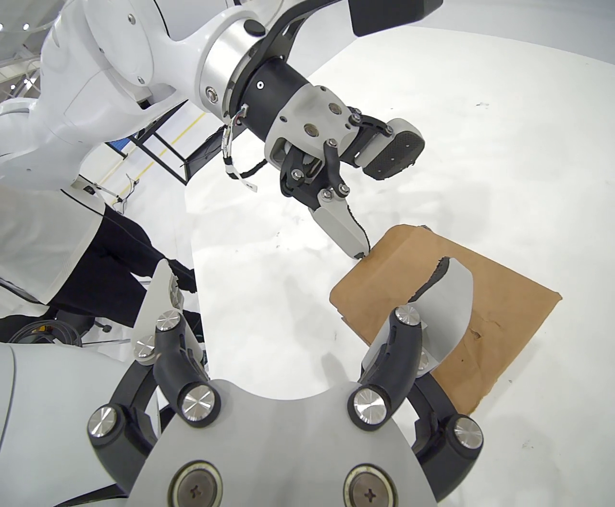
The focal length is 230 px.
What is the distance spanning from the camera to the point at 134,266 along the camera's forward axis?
0.817 m

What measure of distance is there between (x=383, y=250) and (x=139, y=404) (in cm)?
15.1

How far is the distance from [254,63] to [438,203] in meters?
0.213

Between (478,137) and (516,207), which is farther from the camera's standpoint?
(478,137)

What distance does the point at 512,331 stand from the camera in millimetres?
109

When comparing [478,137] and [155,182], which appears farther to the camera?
[155,182]

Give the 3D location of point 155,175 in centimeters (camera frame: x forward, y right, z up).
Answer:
(274.2, -164.6, 83.3)

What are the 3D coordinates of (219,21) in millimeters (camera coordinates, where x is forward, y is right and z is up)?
(142, -47, 147)

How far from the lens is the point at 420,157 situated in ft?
0.889

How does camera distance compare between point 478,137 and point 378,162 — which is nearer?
point 378,162

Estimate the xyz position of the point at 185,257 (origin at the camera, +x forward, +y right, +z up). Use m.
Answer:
(1.580, -0.739, -0.078)

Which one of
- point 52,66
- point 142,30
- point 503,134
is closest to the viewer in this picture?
point 142,30

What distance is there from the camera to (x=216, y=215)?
1.462ft

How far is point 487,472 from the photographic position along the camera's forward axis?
130 mm

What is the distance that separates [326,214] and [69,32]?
0.790ft

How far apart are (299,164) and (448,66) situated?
1.147 ft

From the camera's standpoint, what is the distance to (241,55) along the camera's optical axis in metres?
0.146

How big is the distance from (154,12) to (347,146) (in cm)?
16.1

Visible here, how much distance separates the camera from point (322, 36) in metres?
2.069

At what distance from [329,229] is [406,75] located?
0.366 metres

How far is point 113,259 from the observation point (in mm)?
731

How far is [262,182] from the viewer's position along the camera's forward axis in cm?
41.9

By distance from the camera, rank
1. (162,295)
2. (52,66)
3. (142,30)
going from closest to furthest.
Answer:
(162,295) → (142,30) → (52,66)
